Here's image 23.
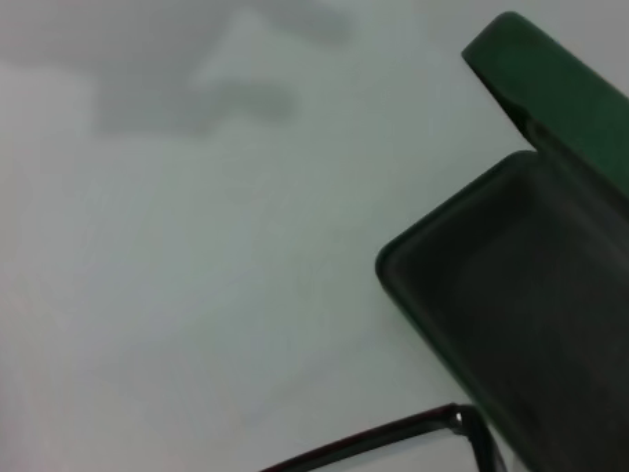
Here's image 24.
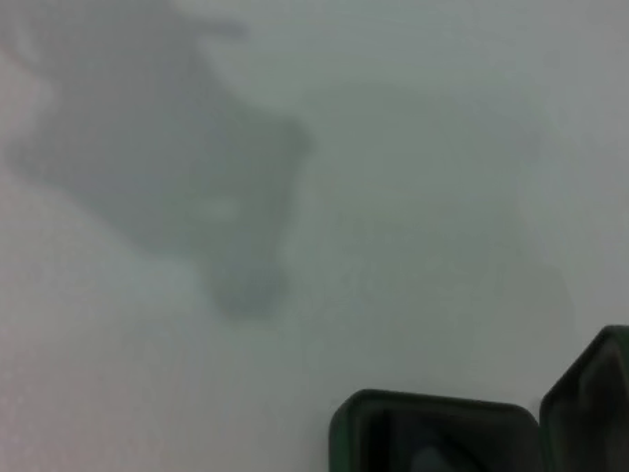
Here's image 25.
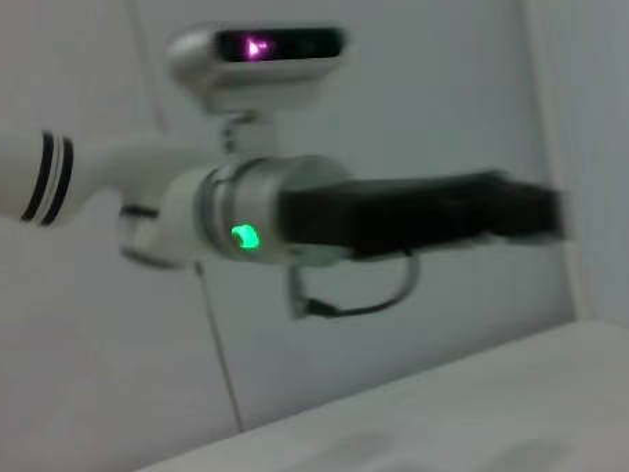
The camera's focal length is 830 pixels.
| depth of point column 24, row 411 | 76.6 cm |
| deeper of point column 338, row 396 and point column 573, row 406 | point column 338, row 396 |
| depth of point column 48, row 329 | 76.7 cm |
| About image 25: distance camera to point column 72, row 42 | 75.1 cm |
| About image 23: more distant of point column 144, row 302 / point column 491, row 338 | point column 144, row 302 |
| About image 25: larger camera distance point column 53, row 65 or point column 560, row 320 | point column 560, row 320 |
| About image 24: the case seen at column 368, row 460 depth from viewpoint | 19.6 cm |
